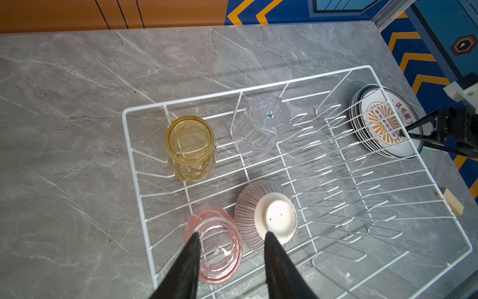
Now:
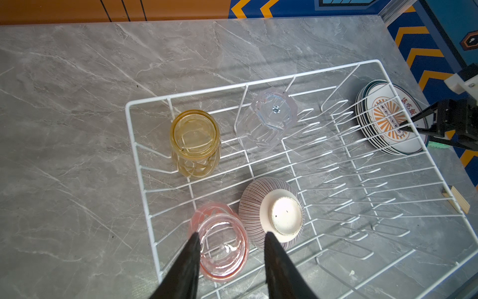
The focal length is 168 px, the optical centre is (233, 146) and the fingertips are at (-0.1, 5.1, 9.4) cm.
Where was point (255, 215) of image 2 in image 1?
[249, 218]
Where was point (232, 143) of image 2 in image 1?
[228, 148]
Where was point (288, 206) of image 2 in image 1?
[282, 209]
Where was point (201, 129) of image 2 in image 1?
[197, 134]
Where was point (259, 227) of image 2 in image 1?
[253, 230]
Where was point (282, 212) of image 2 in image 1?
[277, 216]
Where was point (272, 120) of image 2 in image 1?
[266, 126]
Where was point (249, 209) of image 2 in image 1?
[244, 212]
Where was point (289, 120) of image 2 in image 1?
[282, 125]
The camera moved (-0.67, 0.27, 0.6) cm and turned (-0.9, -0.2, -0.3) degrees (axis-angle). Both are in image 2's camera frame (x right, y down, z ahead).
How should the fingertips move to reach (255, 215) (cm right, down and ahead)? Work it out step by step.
In image 1: (249, 218)
Lens distortion: small
With the camera's turn undone = (249, 218) rotated by (0.9, 0.2, 0.3) degrees = (249, 215)
Disparity in x = 249 - 255 = -6 px, too small to triangulate
Depth by eye ≈ 24.9 cm
Right of the camera ≈ 3.3 cm
Down from the camera ≈ 9.5 cm
Offset = (right, down, depth) - fingertips = (3.3, 9.5, 24.9) - (-0.1, 5.1, 9.4) = (3.4, 4.4, 15.5) cm
Between the fingers? no
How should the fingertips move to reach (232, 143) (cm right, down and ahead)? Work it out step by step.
In image 1: (228, 148)
Lens distortion: small
With the camera's turn undone = (228, 148) rotated by (0.9, 0.2, 0.3) degrees = (229, 145)
Disparity in x = 229 - 232 = -3 px, too small to triangulate
Depth by eye ≈ 33.7 cm
Right of the camera = (x - centre x) · depth / focal length = (232 - 233) · 33.7 / 168 = -0.2 cm
Down from the camera = (y - centre y) · depth / focal length = (143 - 146) · 33.7 / 168 = -0.6 cm
Offset = (right, down, depth) - fingertips = (-0.2, -0.6, 33.7) - (-0.1, 5.1, 9.4) = (-0.1, -5.7, 24.3) cm
Between the fingers? no
